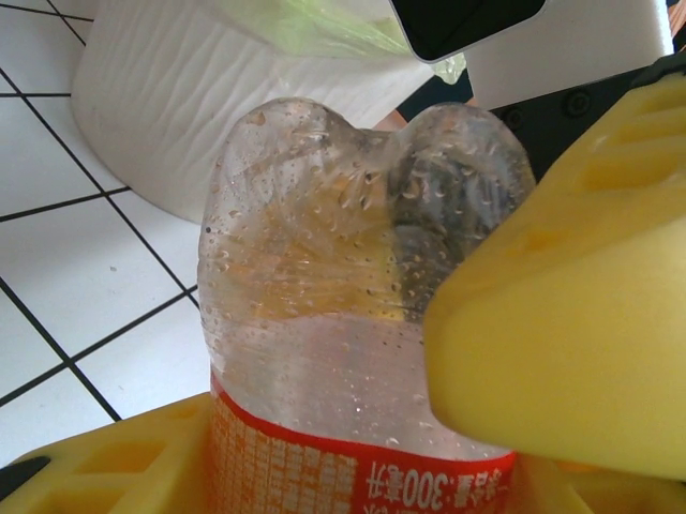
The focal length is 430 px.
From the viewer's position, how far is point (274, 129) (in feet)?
0.238

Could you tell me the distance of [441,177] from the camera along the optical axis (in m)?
0.066

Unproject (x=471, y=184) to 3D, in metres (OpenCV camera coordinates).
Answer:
(0.020, -0.012, 0.066)

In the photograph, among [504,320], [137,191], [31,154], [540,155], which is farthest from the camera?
[137,191]

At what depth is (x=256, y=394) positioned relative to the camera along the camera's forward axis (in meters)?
0.063

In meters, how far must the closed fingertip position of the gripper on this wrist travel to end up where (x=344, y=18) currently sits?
0.221

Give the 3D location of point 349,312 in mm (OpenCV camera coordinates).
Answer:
(1, 8, 63)

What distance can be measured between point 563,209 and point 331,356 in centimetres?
3.6

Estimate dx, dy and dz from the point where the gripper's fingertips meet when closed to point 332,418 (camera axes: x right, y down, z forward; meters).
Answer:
(-0.003, -0.012, -0.034)

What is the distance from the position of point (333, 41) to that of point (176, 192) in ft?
0.584

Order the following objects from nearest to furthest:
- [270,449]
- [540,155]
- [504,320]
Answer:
[504,320] → [270,449] → [540,155]

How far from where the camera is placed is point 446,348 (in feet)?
0.138

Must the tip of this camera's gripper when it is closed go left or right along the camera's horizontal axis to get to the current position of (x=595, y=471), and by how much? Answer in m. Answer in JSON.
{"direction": "right", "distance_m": 0.035}

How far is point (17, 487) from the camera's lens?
0.057 metres

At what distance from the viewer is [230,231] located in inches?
2.84

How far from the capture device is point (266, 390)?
0.063m

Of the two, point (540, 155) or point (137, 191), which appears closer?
point (540, 155)

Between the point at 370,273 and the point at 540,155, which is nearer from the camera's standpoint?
the point at 370,273

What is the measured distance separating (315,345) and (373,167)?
3.0 cm

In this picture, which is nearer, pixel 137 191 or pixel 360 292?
pixel 360 292

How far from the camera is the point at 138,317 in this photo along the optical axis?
0.952ft

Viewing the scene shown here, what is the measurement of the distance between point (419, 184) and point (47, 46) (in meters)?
0.449

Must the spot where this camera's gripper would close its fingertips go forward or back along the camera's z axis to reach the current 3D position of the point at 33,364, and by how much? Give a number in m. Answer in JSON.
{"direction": "forward", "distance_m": 0.138}

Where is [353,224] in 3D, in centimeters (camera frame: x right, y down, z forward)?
(0.2, -0.5, 6.7)

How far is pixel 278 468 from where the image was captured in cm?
6.0

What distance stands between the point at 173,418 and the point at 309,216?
45 mm

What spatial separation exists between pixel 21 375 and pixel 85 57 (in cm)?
23.6
